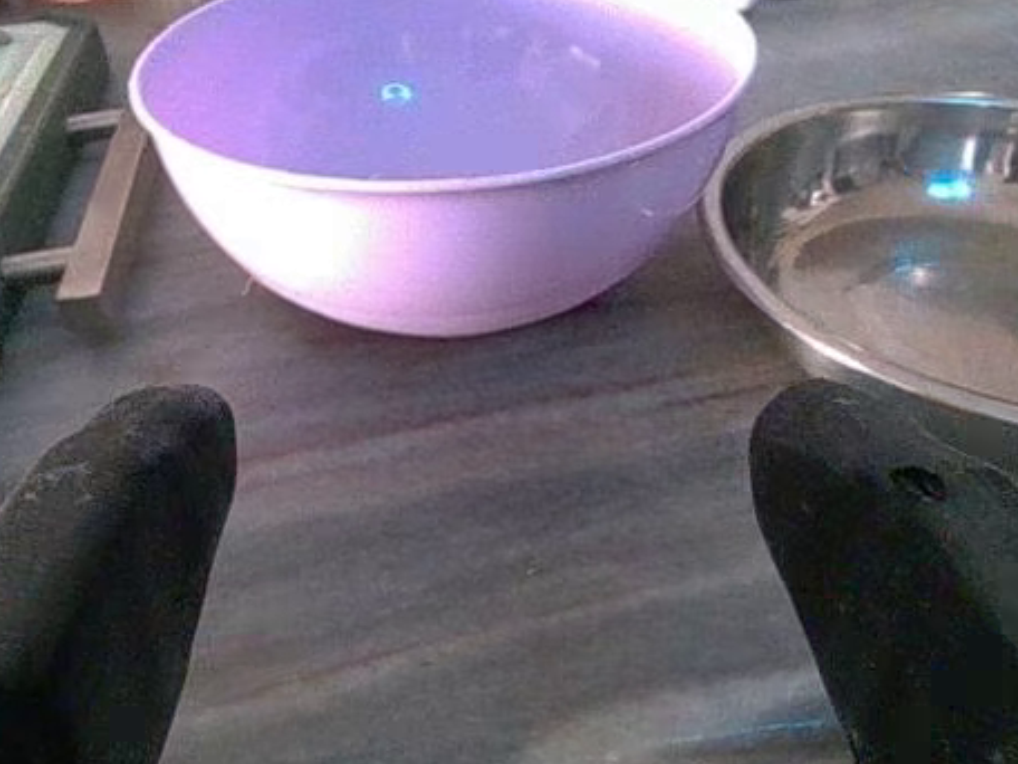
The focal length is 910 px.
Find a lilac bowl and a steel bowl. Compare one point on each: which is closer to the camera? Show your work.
Lilac bowl: pixel (438, 144), depth ≈ 25.0 cm
Steel bowl: pixel (945, 249), depth ≈ 22.7 cm
Depths: 22.7 < 25.0
Closer: steel bowl
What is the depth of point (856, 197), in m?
0.24
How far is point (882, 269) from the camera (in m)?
0.22
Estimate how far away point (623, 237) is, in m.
0.18
